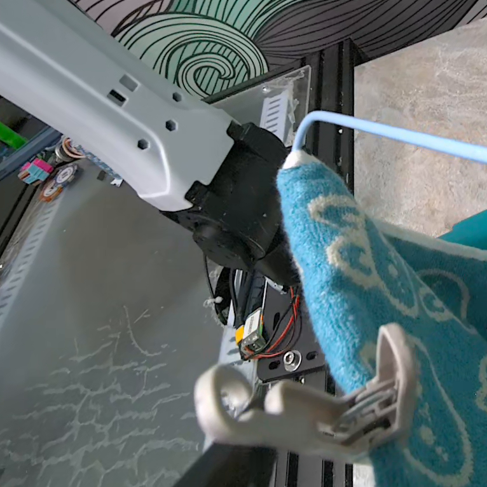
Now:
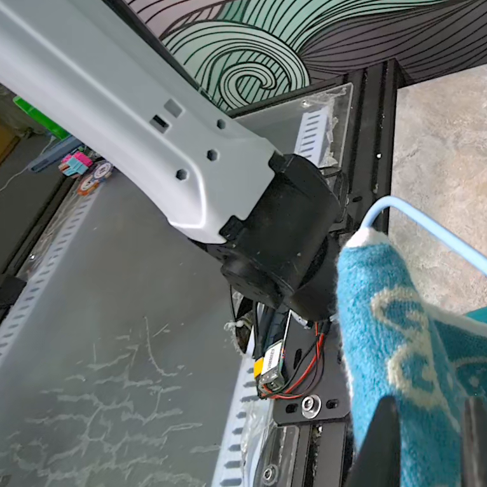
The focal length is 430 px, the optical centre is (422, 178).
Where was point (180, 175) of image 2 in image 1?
[141, 145]
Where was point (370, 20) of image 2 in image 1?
[321, 1]
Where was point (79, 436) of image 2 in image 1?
[69, 423]
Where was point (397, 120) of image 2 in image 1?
[355, 96]
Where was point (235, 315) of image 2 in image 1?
[213, 291]
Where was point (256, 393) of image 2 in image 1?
[239, 357]
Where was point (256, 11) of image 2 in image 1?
[207, 1]
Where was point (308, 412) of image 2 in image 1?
[289, 365]
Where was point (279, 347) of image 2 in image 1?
[258, 314]
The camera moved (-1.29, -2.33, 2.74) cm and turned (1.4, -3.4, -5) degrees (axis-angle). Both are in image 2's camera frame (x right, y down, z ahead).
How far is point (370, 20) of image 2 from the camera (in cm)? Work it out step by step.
In image 1: (321, 1)
Lens distortion: small, but non-square pixels can throw off triangulation
Depth ≈ 53.1 cm
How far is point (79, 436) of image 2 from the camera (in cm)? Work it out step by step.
In image 1: (69, 423)
Lens distortion: small, but non-square pixels can throw off triangulation
Depth ≈ 39.2 cm
